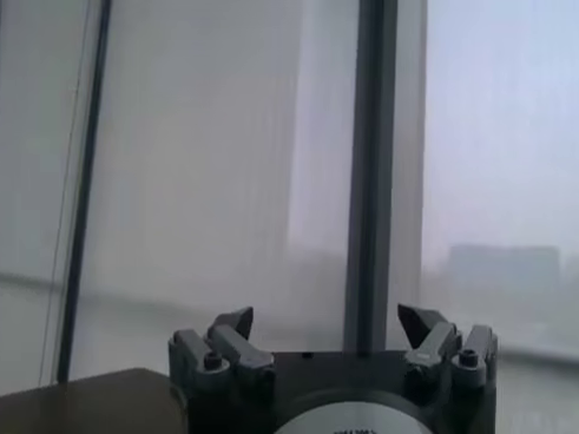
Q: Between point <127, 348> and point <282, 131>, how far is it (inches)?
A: 32.2 inches
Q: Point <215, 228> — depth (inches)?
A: 44.8 inches
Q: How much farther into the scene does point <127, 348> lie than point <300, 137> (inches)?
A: 6.9 inches
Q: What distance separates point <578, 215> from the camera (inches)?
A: 28.3 inches
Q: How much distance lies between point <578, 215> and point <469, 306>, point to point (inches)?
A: 10.7 inches
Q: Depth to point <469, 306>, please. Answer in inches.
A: 31.1 inches
